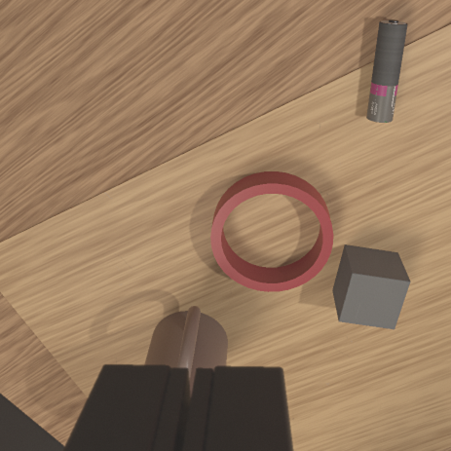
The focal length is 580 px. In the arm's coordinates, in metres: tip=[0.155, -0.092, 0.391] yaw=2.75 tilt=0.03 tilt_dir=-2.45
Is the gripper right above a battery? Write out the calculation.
Battery: at (386, 70)
Going straight down, the gripper lands at: (248, 36)
Error right in the image ≈ 0.091 m
Error up in the image ≈ -0.019 m
Image right, in the arm's axes = (cos(yaw), sin(yaw)) = (cos(2.75), sin(2.75)) = (-0.924, 0.382)
Image up, in the arm's axes = (-sin(yaw), cos(yaw)) = (-0.382, -0.924)
Move = error right × image right + error up × image up = 0.091 × (-0.924, 0.382) + (-0.019) × (-0.382, -0.924) = (-0.077, 0.052) m
New position = tip + move = (0.155, -0.092) + (-0.077, 0.052) = (0.078, -0.040) m
Length of the move = √((-0.077)² + 0.052²) = 0.093 m
Lined up (within 0.02 m)? 0.093 ≥ 0.02, so no
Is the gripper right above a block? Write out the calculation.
Block: at (370, 286)
Going straight down, the gripper lands at: (248, 36)
Error right in the image ≈ 0.089 m
Error up in the image ≈ -0.171 m
Image right, in the arm's axes = (cos(yaw), sin(yaw)) = (cos(2.75), sin(2.75)) = (-0.924, 0.382)
Image up, in the arm's axes = (-sin(yaw), cos(yaw)) = (-0.382, -0.924)
Move = error right × image right + error up × image up = 0.089 × (-0.924, 0.382) + (-0.171) × (-0.382, -0.924) = (-0.017, 0.192) m
New position = tip + move = (0.155, -0.092) + (-0.017, 0.192) = (0.138, 0.100) m
Length of the move = √((-0.017)² + 0.192²) = 0.193 m
Lined up (within 0.02 m)? 0.193 ≥ 0.02, so no
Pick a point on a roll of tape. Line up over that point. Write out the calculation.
Roll of tape: at (274, 274)
Going straight down, the gripper lands at: (248, 36)
Error right in the image ≈ 0.019 m
Error up in the image ≈ -0.180 m
Image right, in the arm's axes = (cos(yaw), sin(yaw)) = (cos(2.75), sin(2.75)) = (-0.924, 0.382)
Image up, in the arm's axes = (-sin(yaw), cos(yaw)) = (-0.382, -0.924)
Move = error right × image right + error up × image up = 0.019 × (-0.924, 0.382) + (-0.180) × (-0.382, -0.924) = (0.051, 0.174) m
New position = tip + move = (0.155, -0.092) + (0.051, 0.174) = (0.206, 0.082) m
Length of the move = √(0.051² + 0.174²) = 0.181 m
Lined up before the move (within 0.02 m)? 0.181 ≥ 0.02, so no
